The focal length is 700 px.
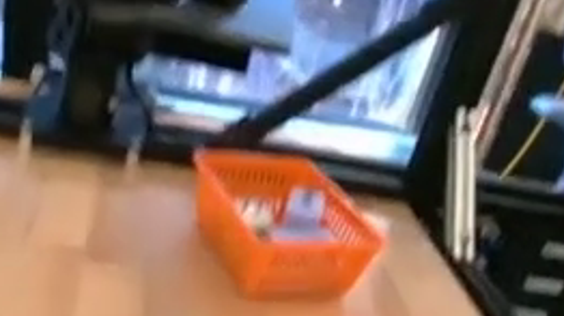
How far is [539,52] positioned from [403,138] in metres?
2.76

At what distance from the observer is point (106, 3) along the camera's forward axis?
437 mm

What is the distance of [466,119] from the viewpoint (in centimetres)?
73.7

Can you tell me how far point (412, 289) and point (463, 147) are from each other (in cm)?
18.4

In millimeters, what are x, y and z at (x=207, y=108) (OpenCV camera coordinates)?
(-88, -56, 817)

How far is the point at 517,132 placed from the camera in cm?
338.2

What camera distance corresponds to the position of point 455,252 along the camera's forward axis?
684mm

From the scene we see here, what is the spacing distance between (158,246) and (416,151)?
32.5cm

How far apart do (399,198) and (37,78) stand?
426 millimetres

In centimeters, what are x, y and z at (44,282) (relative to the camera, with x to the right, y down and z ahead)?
(-16.8, 8.7, 46.8)

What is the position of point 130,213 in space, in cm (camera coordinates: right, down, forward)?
(-13.2, 4.8, 59.3)

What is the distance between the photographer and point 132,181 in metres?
0.65

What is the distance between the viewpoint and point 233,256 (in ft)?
1.76

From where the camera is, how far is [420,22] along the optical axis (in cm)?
70.3

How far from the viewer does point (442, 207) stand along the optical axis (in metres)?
0.76

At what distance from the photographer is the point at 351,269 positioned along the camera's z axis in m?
0.54

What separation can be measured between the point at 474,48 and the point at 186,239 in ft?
1.12

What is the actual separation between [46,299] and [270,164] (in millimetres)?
259
